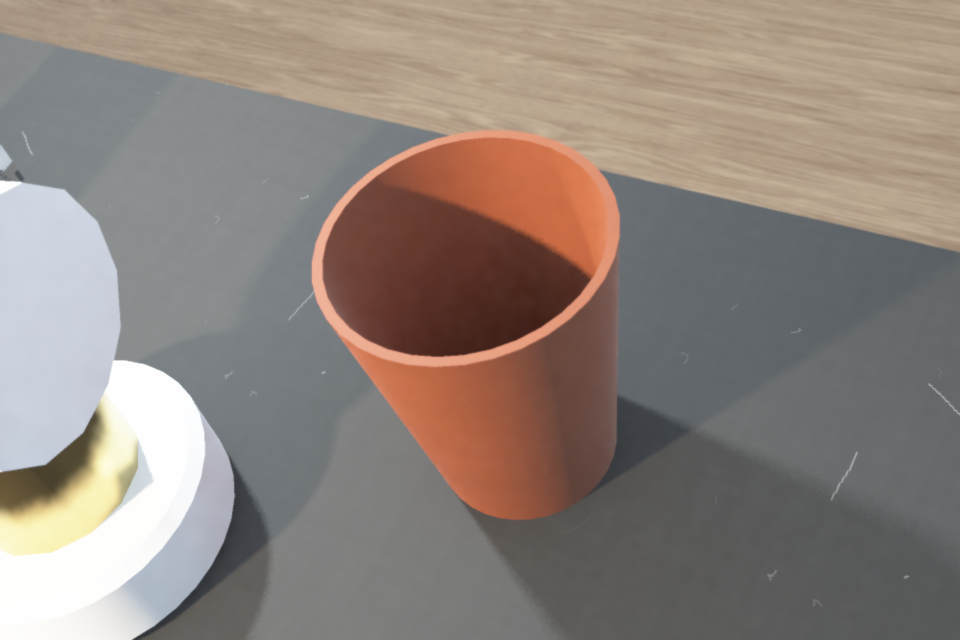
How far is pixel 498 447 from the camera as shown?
1.127ft

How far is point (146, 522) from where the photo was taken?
375mm

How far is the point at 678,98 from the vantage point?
1.84 m

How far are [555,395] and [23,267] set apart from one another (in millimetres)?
143

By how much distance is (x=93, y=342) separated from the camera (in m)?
0.34

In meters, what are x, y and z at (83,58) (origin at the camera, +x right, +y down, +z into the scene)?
(-0.198, -0.131, 0.604)

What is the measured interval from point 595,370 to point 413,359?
5.8cm

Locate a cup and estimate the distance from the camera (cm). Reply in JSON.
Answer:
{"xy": [480, 284], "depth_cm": 39.4}

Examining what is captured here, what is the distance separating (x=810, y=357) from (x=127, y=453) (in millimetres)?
225

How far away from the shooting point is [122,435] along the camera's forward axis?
383mm

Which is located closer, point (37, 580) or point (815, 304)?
point (37, 580)

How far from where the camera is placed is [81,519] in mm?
371

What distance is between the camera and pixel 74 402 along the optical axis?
336mm

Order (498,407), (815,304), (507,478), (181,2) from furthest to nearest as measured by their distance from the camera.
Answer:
(181,2), (815,304), (507,478), (498,407)

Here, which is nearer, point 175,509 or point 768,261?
point 175,509

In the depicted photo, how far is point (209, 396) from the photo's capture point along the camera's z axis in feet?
1.47

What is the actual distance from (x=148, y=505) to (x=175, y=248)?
0.15m

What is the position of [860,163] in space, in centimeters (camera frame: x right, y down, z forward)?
(52.9, -21.8, 168.0)
